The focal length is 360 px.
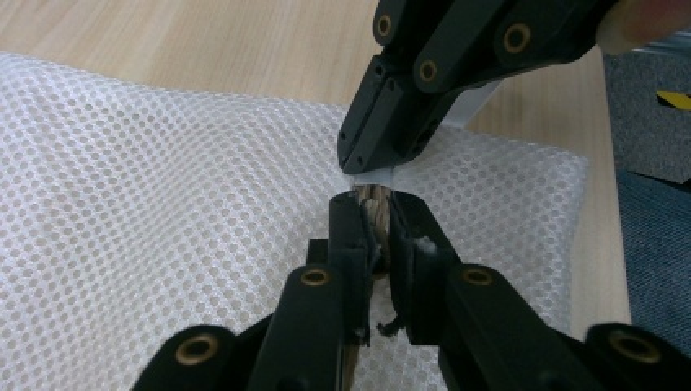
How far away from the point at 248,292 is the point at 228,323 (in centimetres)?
1.1

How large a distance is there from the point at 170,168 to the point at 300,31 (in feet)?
0.274

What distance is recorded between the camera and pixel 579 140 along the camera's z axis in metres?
0.137

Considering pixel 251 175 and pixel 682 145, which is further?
pixel 682 145

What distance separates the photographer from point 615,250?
12.1 cm

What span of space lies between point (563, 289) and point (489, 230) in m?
0.027

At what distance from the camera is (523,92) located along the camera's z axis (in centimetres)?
14.5

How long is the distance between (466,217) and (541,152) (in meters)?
0.033

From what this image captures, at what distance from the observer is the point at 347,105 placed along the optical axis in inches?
5.37

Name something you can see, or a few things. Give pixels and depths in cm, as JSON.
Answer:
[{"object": "thin white strip", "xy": [471, 103], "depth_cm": 12.8}]

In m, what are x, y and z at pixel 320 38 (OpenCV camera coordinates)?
(-0.011, -0.071, 0.159)

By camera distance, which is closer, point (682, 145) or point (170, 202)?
point (170, 202)

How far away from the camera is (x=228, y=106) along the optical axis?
140 mm

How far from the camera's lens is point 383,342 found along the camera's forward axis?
94 millimetres

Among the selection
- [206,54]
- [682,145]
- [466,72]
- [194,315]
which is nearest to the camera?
[466,72]

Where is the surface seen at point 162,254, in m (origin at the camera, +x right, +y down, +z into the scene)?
(-0.063, 0.020, 0.121)

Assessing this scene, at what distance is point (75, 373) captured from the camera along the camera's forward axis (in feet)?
0.355

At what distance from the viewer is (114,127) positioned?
138 mm
